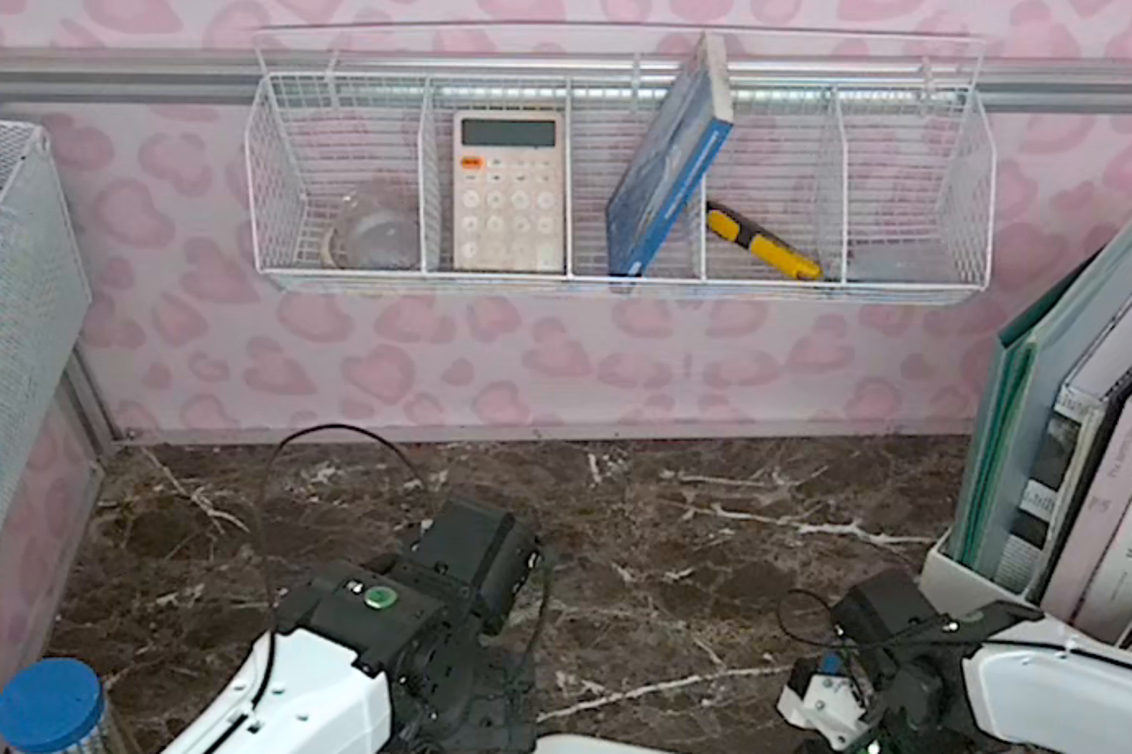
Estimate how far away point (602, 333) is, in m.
1.188
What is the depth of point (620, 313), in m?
1.175
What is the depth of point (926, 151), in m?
1.040
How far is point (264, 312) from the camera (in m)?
1.169
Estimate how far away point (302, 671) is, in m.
0.555
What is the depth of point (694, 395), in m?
1.250
